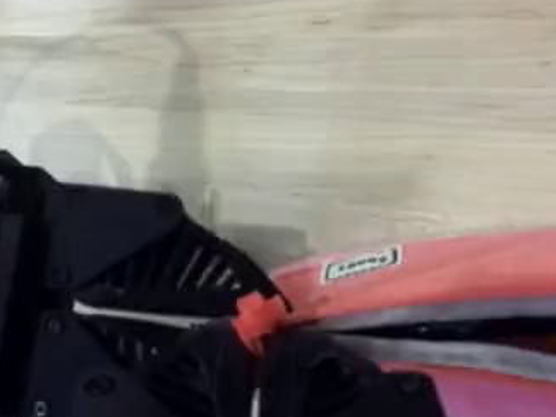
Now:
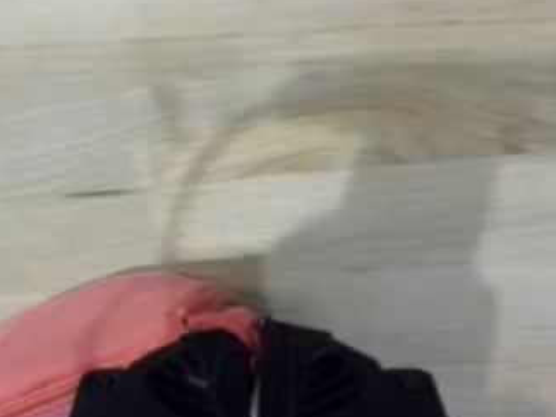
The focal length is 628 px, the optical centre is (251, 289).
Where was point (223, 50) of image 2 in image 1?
out of view
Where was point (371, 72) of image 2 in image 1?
out of view
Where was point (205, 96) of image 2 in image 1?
out of view
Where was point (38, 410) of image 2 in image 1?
out of view
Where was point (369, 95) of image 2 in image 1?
out of view
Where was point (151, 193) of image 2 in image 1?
out of view
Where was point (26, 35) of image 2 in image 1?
out of view
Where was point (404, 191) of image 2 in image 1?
out of view
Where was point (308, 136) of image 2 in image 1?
out of view
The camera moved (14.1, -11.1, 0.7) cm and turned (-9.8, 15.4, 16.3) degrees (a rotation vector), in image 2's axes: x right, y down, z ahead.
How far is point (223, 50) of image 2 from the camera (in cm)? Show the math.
In image 1: out of view, so can't triangulate
Depth by eye ≈ 28.1 cm
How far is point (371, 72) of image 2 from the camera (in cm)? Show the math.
In image 1: out of view, so can't triangulate
Depth by eye ≈ 27.5 cm
